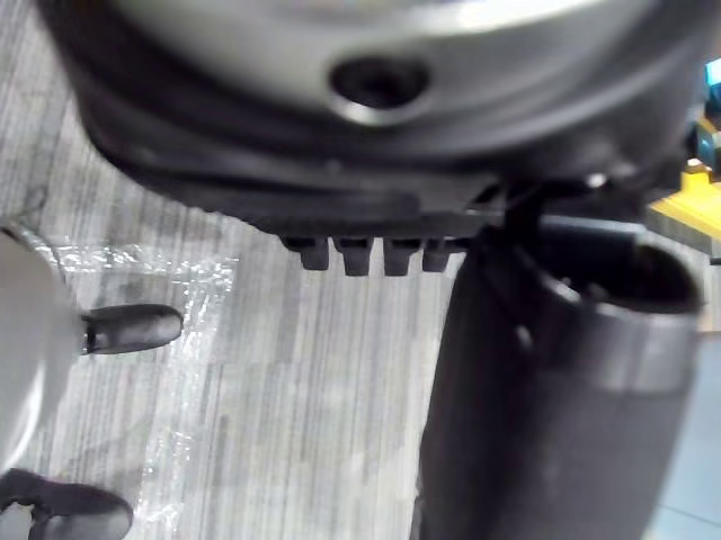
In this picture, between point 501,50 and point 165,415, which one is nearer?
point 501,50

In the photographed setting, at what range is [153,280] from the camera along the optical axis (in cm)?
55.2

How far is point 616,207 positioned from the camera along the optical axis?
2.02 inches

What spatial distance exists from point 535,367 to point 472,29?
4.3 cm

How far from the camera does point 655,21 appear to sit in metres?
0.036

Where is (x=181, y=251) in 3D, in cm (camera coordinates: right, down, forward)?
(-32.6, -6.2, 56.4)

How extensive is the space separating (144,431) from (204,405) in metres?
0.092

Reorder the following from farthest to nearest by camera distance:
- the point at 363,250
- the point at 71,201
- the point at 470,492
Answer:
the point at 71,201 → the point at 363,250 → the point at 470,492

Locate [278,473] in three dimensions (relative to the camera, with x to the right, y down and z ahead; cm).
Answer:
(-18.9, 36.0, 65.4)

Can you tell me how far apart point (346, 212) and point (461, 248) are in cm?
4.9

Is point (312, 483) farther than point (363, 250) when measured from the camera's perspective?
Yes

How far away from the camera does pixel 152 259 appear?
1.803 feet

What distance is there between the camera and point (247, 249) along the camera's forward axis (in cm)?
60.1

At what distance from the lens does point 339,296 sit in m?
0.685

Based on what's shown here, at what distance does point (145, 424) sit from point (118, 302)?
8.09 inches

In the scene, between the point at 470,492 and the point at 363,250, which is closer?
the point at 470,492

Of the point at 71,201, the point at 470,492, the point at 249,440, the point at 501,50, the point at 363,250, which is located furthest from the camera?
the point at 249,440

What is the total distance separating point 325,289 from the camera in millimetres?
668

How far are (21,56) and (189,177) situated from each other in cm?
74.8

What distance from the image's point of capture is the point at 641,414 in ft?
0.152

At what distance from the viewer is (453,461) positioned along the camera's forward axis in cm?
6.3

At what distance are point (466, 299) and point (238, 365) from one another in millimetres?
625

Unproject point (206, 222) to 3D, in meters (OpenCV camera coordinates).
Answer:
(-0.291, -0.114, 0.578)
